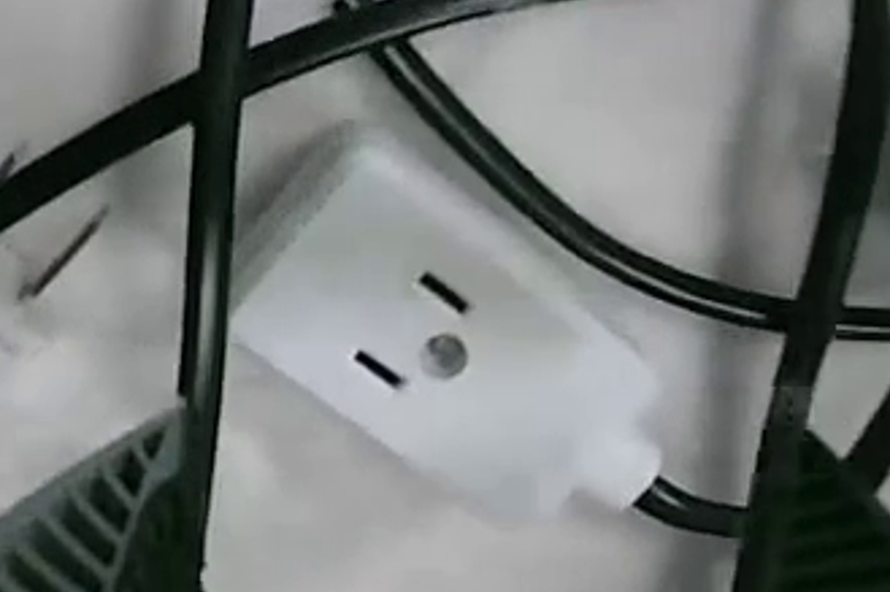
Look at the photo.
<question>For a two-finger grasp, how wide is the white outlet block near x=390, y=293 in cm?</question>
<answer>Approx. 3.0 centimeters</answer>
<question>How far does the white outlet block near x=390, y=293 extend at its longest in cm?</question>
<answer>Approx. 6.0 centimeters</answer>
